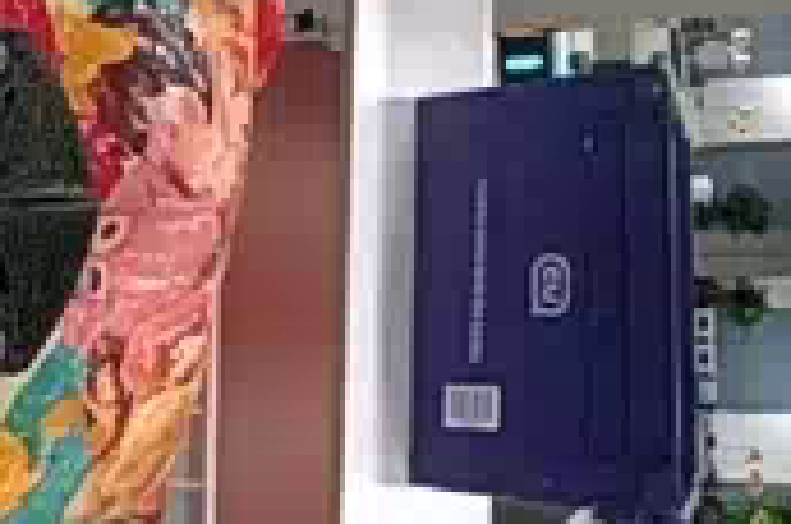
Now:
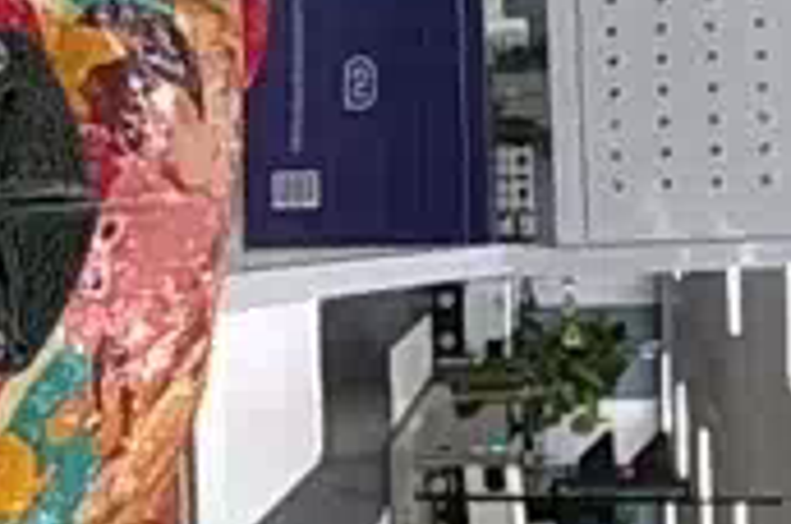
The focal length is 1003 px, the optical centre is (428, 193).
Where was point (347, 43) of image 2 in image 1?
[536, 238]
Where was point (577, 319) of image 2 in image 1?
[765, 502]
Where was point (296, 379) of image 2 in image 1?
out of view
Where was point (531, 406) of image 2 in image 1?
out of view
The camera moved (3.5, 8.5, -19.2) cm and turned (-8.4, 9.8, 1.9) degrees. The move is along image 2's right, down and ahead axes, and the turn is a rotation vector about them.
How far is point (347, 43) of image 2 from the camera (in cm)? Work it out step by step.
Match in image 1: (536, 238)
Lens distortion: small
Corrected for the turn = (536, 238) rotated by (8.4, -9.8, -1.9) degrees = (363, 90)
Disparity in y = 90 - 43 = 47 px
Pixels from centre = 90 - 193 = -103 px
Depth = (focal length · move down - pixels from centre · move ahead) / disparity = (1003 · 8.5 - (-103) · (-19.2)) / 47 = (8525.5 - 1977.6) / 47 = 6547.9 / 47 = 139.3 cm
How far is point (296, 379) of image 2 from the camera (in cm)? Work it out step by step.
Match in image 1: out of view, so can't triangulate
Depth ≈ 164.3 cm
